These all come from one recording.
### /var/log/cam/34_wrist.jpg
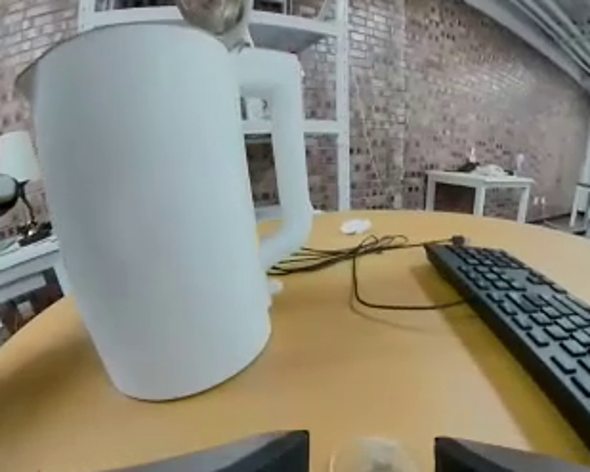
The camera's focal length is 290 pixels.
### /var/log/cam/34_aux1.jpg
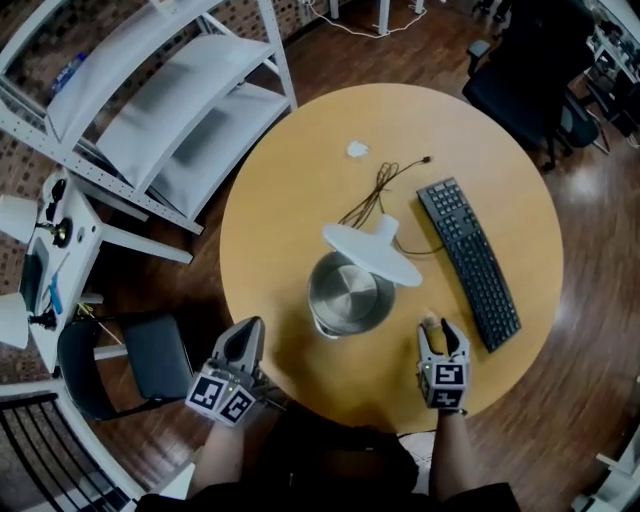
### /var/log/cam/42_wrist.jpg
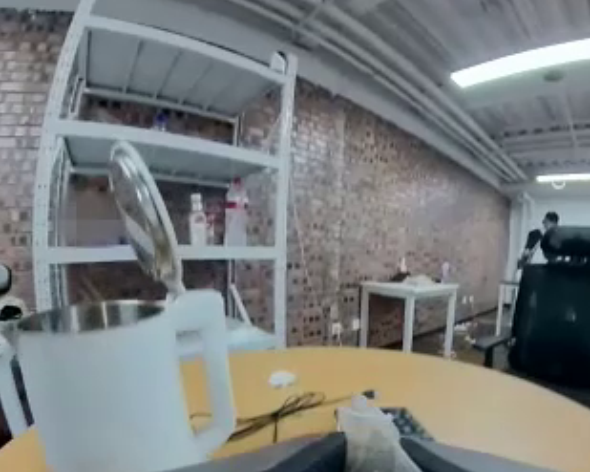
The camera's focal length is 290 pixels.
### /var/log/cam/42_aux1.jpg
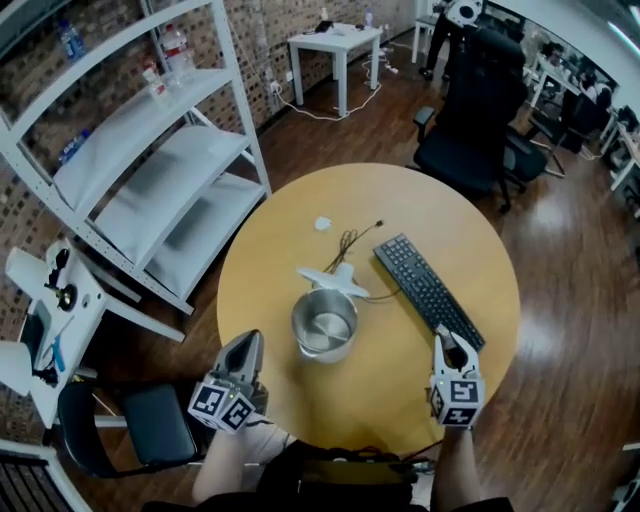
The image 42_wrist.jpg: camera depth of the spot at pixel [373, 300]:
251 centimeters
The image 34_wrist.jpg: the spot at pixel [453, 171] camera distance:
232 centimeters
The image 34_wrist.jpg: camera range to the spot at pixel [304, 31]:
108 centimeters
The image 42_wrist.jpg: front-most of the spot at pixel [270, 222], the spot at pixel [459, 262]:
the spot at pixel [270, 222]
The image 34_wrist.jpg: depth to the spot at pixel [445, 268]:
27 centimeters
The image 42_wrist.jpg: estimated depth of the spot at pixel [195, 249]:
115 centimeters
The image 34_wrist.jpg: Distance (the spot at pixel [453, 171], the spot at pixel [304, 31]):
184 centimeters
